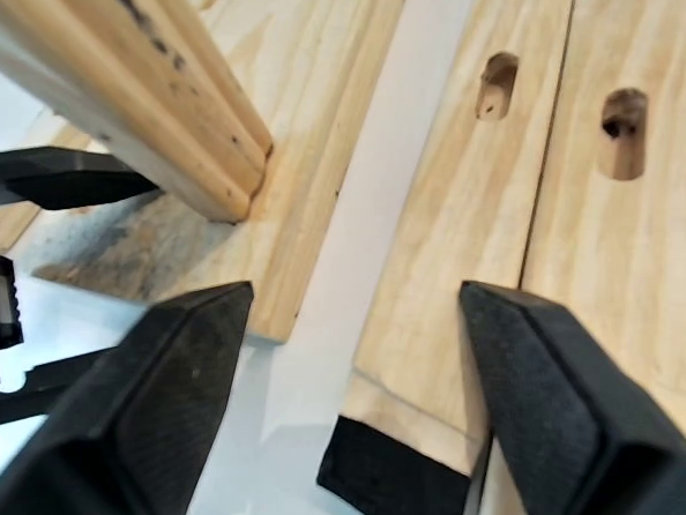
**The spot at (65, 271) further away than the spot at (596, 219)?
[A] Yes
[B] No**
A

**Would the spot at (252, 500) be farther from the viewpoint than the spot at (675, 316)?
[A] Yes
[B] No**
A

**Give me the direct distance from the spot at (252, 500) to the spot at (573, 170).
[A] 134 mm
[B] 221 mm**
A

